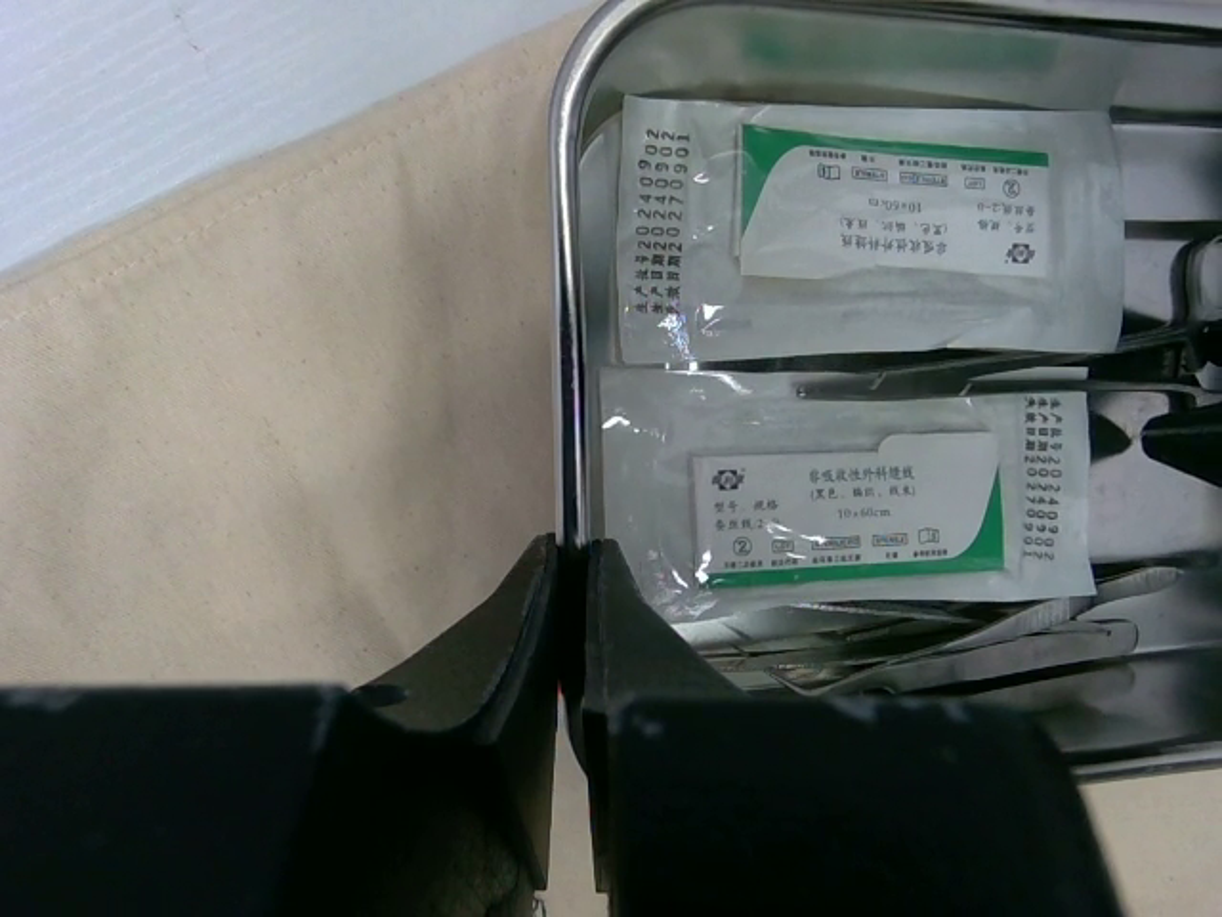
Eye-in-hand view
Operator: is the white packet seen at [982, 276] thinner than 0.1 m across
True or false?
Robot: True
Operator: In this picture, how far from the camera is the cloth seen at [277, 381]? Measure in metres. Digits only.
Robot: 0.158
Operator: So how far away from us is the white packet seen at [982, 276] in this picture? Measure in metres. Digits only.
Robot: 0.172
